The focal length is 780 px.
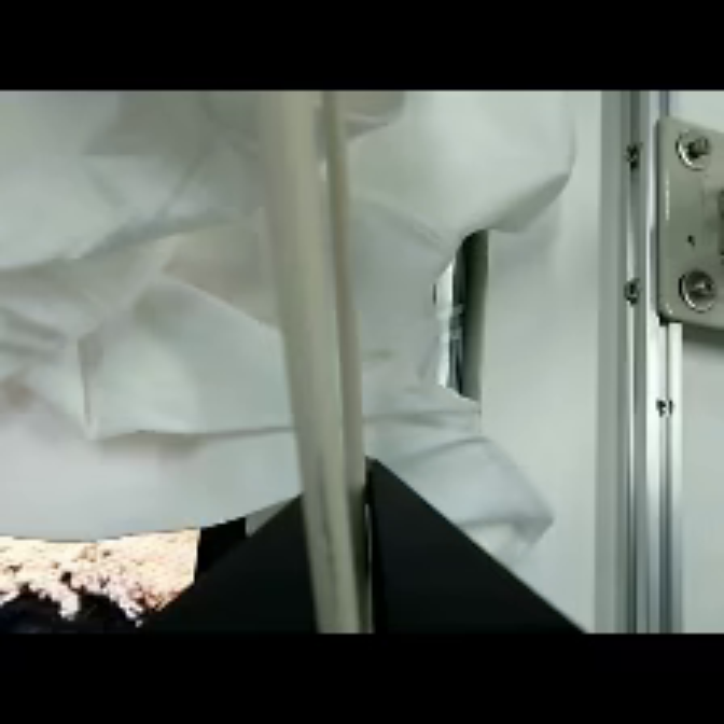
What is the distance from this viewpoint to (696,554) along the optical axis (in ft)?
1.120

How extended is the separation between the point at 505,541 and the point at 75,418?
15.5 cm

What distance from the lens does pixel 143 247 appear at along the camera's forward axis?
0.799 ft

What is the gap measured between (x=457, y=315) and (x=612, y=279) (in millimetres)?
81

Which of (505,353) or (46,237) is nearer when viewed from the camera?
(46,237)

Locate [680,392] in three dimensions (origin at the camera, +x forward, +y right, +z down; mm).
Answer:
(343, 151, 7)

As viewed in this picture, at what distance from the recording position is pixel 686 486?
34.4 cm

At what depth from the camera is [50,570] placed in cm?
25.2

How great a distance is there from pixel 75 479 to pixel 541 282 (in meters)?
0.207

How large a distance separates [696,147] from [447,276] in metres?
0.140

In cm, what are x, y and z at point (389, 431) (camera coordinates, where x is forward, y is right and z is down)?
(24.8, 1.6, 1.8)

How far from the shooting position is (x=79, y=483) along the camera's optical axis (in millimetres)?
257

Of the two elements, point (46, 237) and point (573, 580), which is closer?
point (46, 237)

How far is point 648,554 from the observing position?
33.1 centimetres

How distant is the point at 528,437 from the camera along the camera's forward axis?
0.324m

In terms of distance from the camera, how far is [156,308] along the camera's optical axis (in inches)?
9.94

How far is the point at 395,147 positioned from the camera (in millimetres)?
261

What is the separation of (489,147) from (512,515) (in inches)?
5.08

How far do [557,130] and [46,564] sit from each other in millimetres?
235

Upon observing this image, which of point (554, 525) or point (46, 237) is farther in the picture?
point (554, 525)

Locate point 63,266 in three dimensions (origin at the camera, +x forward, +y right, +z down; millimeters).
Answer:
(229, -81, -32)
